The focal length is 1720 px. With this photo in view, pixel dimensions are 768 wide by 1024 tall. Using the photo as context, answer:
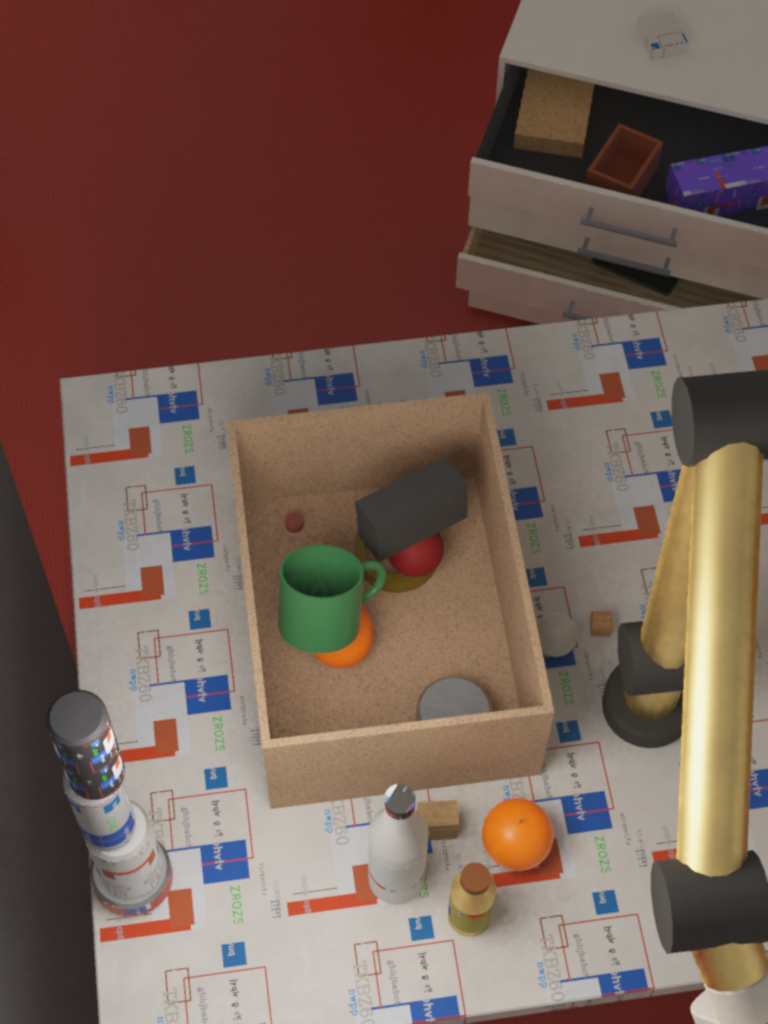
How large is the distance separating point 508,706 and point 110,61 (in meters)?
2.141

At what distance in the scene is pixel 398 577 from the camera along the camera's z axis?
2.006 meters

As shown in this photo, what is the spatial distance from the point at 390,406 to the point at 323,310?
1353 mm

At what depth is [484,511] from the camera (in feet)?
6.738

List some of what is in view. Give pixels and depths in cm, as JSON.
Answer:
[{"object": "block", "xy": [440, 819], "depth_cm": 183.7}, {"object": "mug", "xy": [323, 614], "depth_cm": 182.9}]

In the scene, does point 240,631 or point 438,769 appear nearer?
point 438,769

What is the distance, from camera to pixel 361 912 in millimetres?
1830

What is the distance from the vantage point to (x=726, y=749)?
56.76 inches

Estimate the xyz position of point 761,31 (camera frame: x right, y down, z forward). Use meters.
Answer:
(0.649, -0.826, 2.965)

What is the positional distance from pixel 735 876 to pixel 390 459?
30.16 inches

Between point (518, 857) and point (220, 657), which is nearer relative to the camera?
point (518, 857)

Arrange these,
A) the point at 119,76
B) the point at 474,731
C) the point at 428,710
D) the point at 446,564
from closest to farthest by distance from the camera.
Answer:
the point at 474,731, the point at 428,710, the point at 446,564, the point at 119,76

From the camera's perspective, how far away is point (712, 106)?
2.876 meters

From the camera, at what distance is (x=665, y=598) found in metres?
1.701

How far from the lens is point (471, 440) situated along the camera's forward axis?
2.033 m

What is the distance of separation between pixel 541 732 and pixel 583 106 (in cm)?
148.4

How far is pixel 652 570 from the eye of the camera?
80.47 inches

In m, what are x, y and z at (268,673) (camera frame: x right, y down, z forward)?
(-0.132, 0.184, 1.968)
